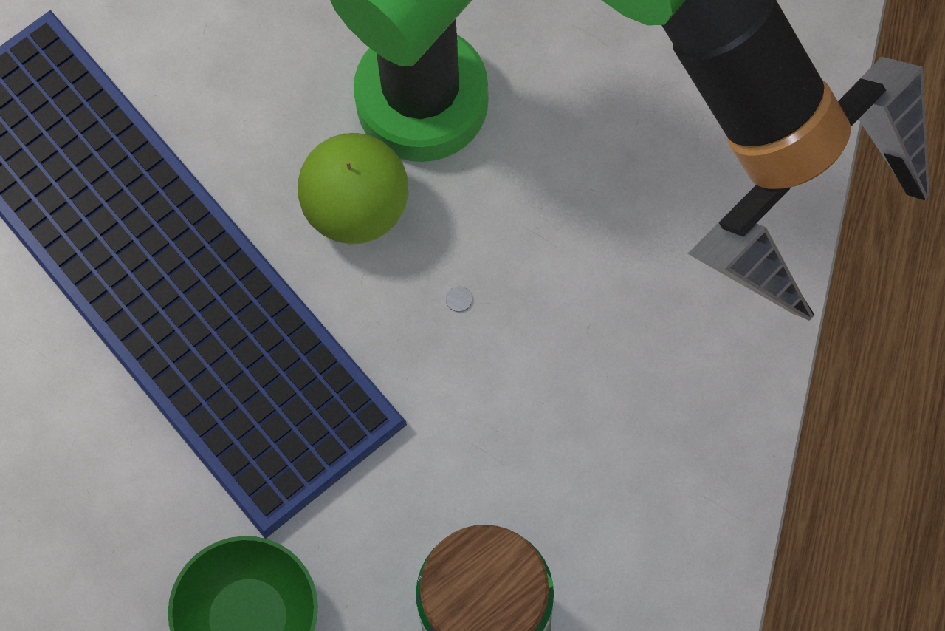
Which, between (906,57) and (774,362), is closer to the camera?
(774,362)

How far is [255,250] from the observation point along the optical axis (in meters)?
1.52

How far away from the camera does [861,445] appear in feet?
7.61

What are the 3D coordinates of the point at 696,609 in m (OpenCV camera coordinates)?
(0.157, 0.205, 1.445)

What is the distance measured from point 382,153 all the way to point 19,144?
28.5 cm

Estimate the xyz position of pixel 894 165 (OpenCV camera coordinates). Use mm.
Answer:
(255, -90, 1249)

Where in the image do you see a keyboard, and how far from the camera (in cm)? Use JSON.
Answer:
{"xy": [176, 285], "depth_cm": 151.4}

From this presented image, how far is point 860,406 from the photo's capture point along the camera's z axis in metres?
2.33

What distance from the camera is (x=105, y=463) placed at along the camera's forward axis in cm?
148.8

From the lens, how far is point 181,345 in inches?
59.01

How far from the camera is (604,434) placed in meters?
1.49

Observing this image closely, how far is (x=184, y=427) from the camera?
148.1cm

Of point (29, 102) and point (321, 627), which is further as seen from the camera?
point (29, 102)

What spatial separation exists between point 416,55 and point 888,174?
1172mm

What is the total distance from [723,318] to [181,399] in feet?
1.31

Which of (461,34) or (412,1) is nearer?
(412,1)

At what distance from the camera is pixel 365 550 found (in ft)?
4.80

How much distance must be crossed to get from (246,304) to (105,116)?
0.623 ft
